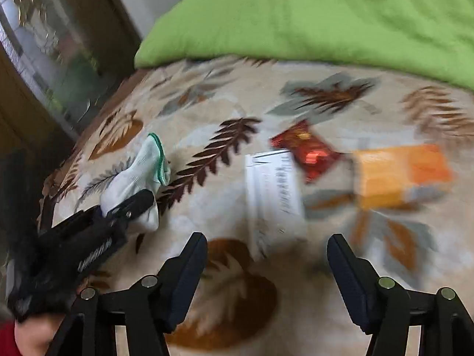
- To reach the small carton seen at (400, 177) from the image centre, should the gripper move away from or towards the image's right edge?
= towards
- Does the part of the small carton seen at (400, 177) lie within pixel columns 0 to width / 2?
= no
